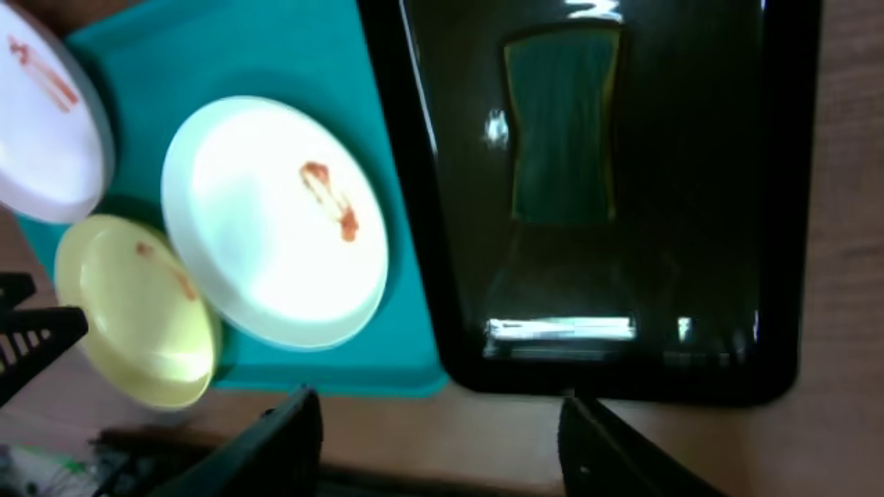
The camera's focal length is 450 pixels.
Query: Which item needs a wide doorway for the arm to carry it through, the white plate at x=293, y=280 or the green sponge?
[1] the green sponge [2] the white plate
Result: 2
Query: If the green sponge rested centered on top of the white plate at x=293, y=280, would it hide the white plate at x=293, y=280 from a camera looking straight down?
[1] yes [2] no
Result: 2
